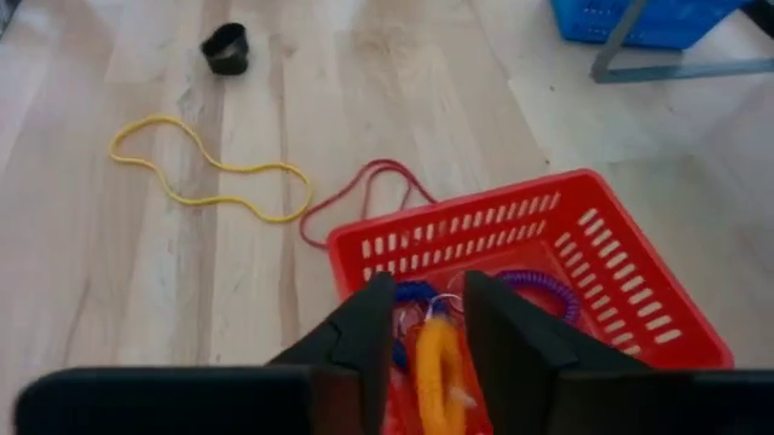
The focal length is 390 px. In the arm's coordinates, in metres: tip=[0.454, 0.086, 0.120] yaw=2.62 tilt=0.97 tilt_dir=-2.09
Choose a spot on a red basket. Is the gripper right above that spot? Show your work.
Red basket: at (605, 261)
Where the gripper would land: (409, 377)
Error right in the image ~ 0.108 m
Error up in the image ~ 0.056 m
Image right, in the arm's axes = (cos(yaw), sin(yaw)) = (cos(2.62), sin(2.62)) = (-0.867, 0.498)
Image up, in the arm's axes = (-sin(yaw), cos(yaw)) = (-0.498, -0.867)
Move = error right * image right + error up * image up = 0.108 * (-0.867, 0.498) + 0.056 * (-0.498, -0.867) = (-0.122, 0.005) m
Goal = tip + move = (0.454, 0.086) + (-0.122, 0.005) = (0.332, 0.091) m
Distance to move = sqrt((-0.122)**2 + 0.005**2) = 0.122 m
Lined up (within 0.02 m)? 0.122 >= 0.02, so no
